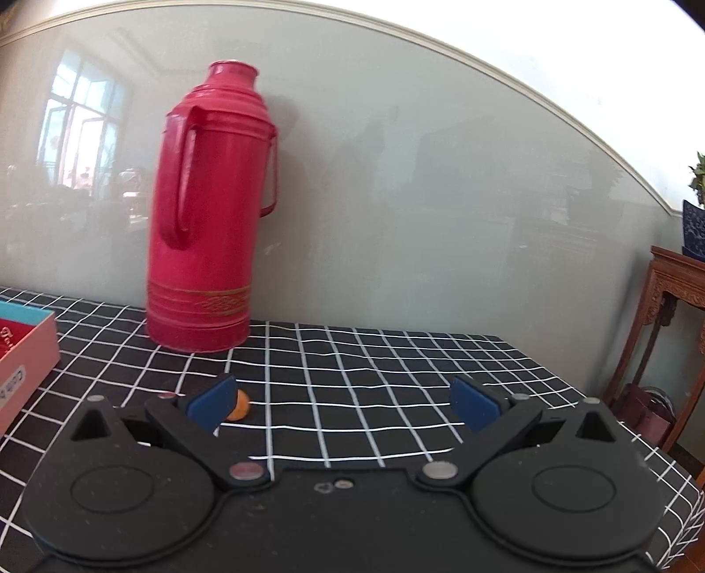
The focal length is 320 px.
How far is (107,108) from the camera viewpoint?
35.8 centimetres

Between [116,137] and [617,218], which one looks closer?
[116,137]

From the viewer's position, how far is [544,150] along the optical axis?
55.6cm

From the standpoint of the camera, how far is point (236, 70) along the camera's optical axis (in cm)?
30.9

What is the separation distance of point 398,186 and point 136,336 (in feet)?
1.480

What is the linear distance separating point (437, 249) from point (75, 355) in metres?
0.568

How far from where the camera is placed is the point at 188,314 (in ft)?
1.140

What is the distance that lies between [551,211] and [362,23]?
1.773 ft

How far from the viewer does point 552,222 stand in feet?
1.996

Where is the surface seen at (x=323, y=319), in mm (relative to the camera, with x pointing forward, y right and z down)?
(540, -35, 33)

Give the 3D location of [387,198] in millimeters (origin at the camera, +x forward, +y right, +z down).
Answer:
(512, 70, -163)

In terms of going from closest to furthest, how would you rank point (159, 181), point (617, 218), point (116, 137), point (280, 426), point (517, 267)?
point (280, 426) < point (159, 181) < point (116, 137) < point (517, 267) < point (617, 218)

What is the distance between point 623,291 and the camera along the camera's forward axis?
75.8cm

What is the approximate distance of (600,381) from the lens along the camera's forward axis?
84.4 cm

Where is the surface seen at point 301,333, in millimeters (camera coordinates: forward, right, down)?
(475, -62, 51)

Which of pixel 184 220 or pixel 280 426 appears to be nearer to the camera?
pixel 280 426

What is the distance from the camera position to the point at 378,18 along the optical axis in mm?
410

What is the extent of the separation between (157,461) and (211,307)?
328mm

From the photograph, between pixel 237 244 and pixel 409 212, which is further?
pixel 409 212

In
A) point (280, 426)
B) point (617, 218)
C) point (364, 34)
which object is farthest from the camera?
point (617, 218)

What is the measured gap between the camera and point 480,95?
1.620 feet

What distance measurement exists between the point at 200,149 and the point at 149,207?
202 millimetres

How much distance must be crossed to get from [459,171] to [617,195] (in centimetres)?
58.1
